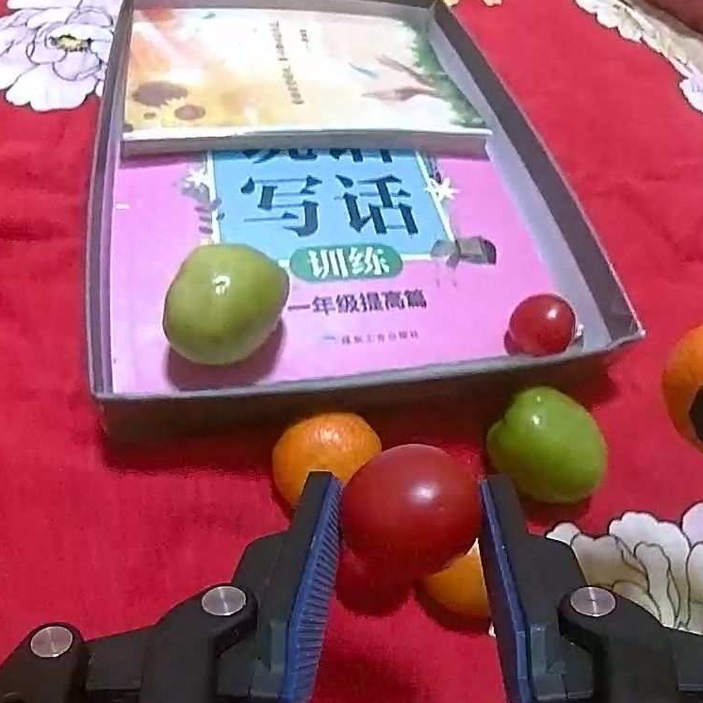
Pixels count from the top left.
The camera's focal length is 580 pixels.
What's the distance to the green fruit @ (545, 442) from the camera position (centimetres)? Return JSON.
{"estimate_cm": 21.9}
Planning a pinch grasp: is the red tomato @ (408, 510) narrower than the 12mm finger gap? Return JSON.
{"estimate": false}
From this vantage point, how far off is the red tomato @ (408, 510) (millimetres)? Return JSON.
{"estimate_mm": 105}
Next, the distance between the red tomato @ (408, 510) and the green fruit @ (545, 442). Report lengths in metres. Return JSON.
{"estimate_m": 0.125}
